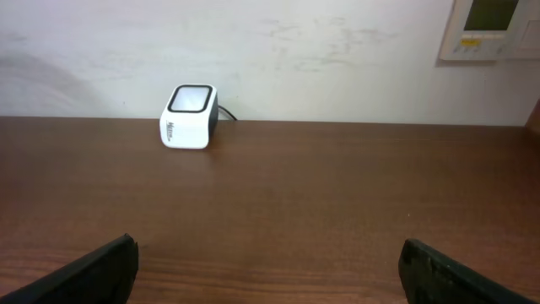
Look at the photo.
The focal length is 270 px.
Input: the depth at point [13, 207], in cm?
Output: 36.8
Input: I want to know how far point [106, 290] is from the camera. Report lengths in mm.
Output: 79
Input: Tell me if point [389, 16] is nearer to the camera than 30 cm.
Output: no
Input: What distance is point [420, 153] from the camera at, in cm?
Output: 50.4
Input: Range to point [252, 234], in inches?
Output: 12.9
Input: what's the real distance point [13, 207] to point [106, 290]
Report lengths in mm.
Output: 417
